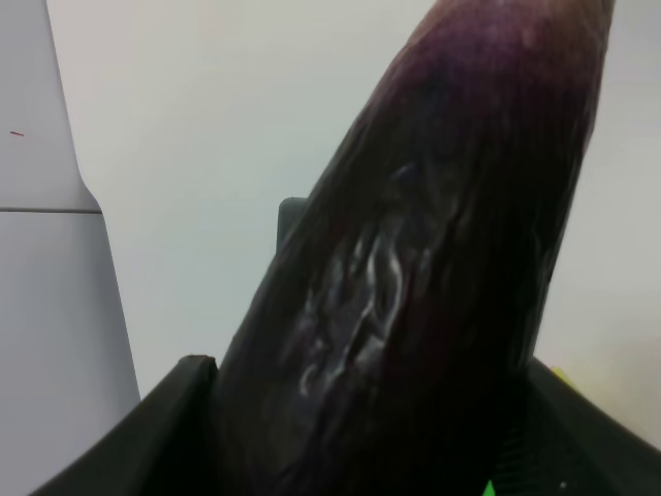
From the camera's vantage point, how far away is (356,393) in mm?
81

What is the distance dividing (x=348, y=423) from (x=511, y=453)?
0.137 ft

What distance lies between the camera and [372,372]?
3.21 inches

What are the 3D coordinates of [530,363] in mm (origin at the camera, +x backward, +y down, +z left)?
(-105, 19, -34)

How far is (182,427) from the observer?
95 millimetres

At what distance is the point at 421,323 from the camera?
0.082 metres

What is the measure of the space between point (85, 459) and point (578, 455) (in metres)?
0.066

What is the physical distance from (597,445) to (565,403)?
1.1 cm

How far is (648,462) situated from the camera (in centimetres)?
7.9

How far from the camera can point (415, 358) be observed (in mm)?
82

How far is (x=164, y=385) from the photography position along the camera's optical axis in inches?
4.02

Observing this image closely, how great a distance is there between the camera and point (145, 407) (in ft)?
0.314

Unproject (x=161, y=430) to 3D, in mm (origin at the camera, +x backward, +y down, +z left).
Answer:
(-89, 25, 24)

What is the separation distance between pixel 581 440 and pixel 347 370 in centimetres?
3.3

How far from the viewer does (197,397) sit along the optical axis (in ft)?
0.336

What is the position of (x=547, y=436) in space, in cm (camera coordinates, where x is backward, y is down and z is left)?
(-9.4, 2.8, -3.3)
